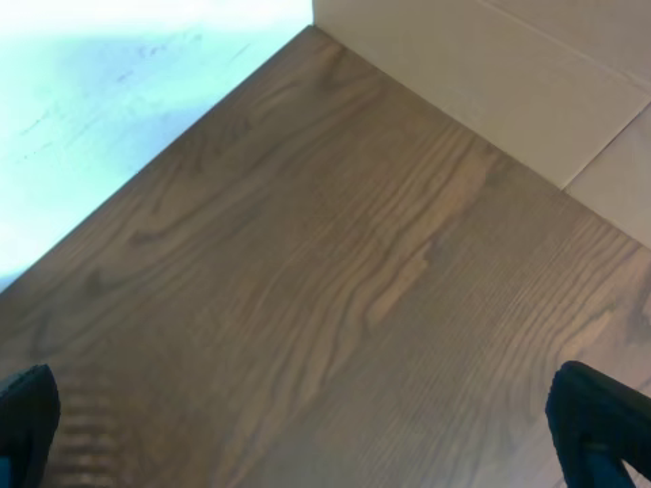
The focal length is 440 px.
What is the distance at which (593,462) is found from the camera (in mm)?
88

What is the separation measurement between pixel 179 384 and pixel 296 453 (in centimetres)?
14.4

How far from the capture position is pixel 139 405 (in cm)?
46.3

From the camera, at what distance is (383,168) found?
548 mm

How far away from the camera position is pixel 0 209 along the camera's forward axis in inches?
17.29

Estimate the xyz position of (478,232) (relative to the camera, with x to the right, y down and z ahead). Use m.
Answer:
(0.176, -0.013, 0.516)

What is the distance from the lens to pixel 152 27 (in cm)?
43.6

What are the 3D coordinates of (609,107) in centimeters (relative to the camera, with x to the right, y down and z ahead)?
(25.9, -12.5, 40.8)

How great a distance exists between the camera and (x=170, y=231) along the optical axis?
53.0 cm

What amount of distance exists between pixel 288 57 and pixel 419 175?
0.253m

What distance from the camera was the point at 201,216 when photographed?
53.5 centimetres

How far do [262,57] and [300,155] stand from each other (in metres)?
0.160

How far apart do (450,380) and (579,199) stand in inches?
10.25

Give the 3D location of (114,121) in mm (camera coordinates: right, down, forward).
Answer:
(-234, -136, 477)

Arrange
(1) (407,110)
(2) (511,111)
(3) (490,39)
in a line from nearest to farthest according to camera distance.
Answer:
(3) (490,39) → (2) (511,111) → (1) (407,110)

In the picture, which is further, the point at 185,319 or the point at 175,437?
the point at 185,319

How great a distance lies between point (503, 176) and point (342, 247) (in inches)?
8.46

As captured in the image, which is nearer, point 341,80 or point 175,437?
point 175,437

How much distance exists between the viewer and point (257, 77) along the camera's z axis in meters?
0.602

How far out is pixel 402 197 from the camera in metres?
0.535

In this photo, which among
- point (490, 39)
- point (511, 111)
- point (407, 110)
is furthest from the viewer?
point (407, 110)

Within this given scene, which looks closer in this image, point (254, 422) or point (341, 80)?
point (254, 422)

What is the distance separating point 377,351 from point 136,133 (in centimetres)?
37.6
